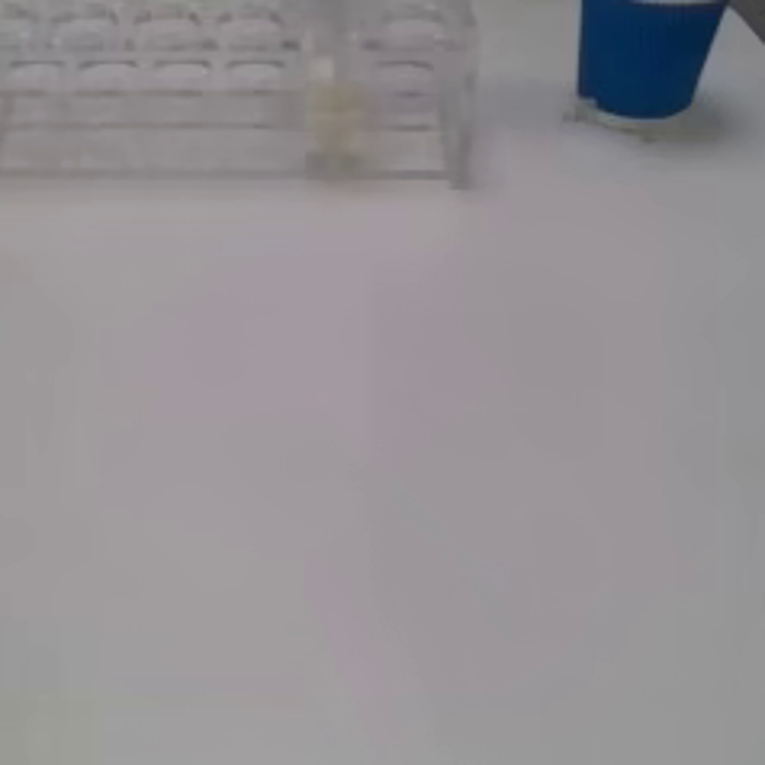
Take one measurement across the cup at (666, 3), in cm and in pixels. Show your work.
Actual size: about 6.5 cm
Edges: (584, 1), (725, 5)
Size in pixels = sqrt((725 - 584)^2 + (5 - 1)^2) = 141 px
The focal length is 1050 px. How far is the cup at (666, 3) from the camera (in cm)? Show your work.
Depth = focal length * actual size / size in pixels = 1050 * 6.5 / 141 = 48.4 cm
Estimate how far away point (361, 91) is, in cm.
46.8
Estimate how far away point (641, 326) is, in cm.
40.3
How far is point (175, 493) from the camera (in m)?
0.339
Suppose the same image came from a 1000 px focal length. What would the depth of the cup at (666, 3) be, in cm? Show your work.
Depth = focal length * actual size / size in pixels = 1000 * 6.5 / 141 = 46.1 cm
